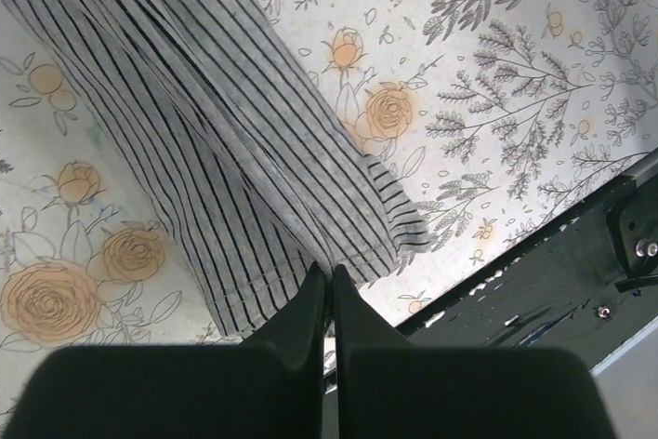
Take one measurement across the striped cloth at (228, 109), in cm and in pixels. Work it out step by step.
Physical span ≈ 9.1 cm
Edge pixels: (133, 173), (297, 64)
Span in the image = √((297 − 133)² + (173 − 64)²) = 197 px
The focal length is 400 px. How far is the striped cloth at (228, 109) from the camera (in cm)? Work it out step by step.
Distance = focal length × physical span / span in the image = 400 × 9.1 / 197 = 18.5 cm
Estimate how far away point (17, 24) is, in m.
0.16
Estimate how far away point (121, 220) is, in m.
0.18
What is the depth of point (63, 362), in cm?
3.4
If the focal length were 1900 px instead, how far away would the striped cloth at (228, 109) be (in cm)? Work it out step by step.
Distance = focal length × physical span / span in the image = 1900 × 9.1 / 197 = 87.8 cm
